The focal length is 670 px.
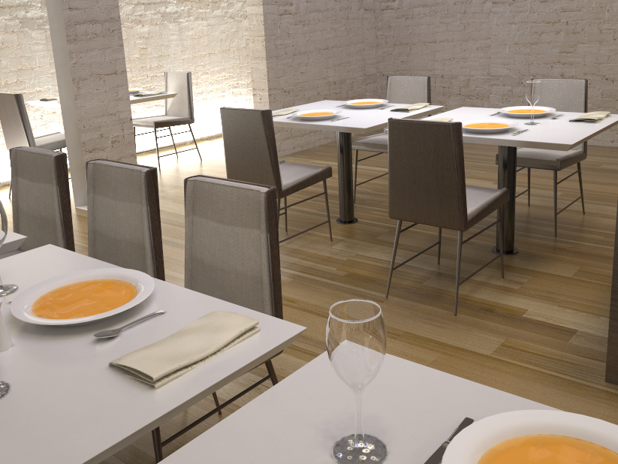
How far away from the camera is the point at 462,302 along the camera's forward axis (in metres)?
3.28

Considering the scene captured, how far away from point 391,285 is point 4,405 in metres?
2.52

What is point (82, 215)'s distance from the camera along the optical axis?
509 cm

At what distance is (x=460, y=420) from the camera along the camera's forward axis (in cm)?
107

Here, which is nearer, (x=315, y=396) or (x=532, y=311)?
(x=315, y=396)

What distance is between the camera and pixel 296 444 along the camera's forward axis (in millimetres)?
1038

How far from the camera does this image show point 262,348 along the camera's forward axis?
133 centimetres

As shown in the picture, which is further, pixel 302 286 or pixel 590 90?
pixel 590 90

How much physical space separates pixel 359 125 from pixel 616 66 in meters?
3.69

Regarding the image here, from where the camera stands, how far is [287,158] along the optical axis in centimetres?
669

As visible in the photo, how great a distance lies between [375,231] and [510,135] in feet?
4.27

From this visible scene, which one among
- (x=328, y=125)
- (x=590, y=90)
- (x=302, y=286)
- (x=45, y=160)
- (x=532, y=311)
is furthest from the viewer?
(x=590, y=90)

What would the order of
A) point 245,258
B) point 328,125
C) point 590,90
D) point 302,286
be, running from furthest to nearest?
point 590,90 > point 328,125 > point 302,286 > point 245,258

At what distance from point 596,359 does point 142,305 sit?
1954 mm

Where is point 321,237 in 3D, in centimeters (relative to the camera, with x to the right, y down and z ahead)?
(8, 3, 430)

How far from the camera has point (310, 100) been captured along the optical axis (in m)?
7.04

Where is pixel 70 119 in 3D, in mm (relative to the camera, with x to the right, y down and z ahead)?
(-1860, -876, 5143)

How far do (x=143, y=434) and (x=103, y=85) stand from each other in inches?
173

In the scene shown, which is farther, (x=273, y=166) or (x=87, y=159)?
(x=87, y=159)

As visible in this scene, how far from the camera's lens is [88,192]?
2495 millimetres

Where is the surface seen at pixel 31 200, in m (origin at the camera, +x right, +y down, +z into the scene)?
(-1.16, -0.13, 2.77)

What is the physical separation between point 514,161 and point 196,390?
2929mm

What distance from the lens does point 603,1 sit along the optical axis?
615 centimetres
